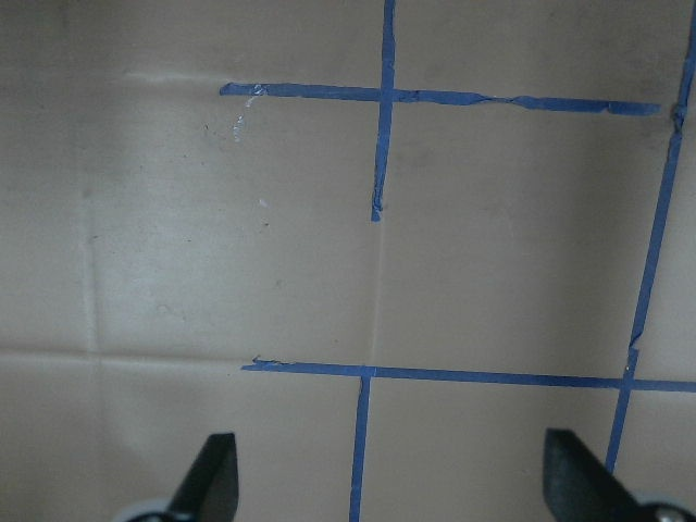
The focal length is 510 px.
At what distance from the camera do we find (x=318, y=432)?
1.566 ft

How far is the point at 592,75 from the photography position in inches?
15.74

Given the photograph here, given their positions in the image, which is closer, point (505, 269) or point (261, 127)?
point (261, 127)

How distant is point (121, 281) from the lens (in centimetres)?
44.3

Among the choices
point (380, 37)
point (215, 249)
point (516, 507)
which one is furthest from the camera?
point (516, 507)

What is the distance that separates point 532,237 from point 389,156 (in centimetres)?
14.0

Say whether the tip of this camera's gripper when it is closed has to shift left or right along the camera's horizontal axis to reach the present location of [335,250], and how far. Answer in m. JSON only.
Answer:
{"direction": "left", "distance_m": 0.024}

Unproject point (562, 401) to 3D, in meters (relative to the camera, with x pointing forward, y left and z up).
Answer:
(0.468, -0.197, -0.130)

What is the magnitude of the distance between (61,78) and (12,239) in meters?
0.145

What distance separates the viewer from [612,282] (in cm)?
44.0

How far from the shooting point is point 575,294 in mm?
443

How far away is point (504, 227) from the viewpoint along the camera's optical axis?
430 mm

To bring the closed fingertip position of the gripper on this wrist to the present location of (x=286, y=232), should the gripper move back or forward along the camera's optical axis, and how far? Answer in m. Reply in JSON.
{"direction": "forward", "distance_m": 0.272}

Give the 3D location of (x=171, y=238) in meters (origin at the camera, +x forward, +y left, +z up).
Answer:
(0.434, 0.153, 0.019)

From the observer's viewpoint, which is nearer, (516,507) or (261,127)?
(261,127)

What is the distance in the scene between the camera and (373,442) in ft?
1.573

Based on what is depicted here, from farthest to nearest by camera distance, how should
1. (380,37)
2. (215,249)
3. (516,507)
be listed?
(516,507) → (215,249) → (380,37)

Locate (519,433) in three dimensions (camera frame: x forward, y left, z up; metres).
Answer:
(0.476, -0.159, -0.162)

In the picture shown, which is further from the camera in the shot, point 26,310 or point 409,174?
point 26,310

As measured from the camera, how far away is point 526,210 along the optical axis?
426 mm

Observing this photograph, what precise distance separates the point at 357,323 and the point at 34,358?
0.976 ft

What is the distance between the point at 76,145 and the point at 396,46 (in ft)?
0.892

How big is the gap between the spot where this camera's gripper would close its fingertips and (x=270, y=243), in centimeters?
29.5

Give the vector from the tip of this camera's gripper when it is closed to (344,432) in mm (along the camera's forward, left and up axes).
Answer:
(317, 17, -104)

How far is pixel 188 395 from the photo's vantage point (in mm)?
469

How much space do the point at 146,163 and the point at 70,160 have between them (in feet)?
0.208

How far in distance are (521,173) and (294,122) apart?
0.192 m
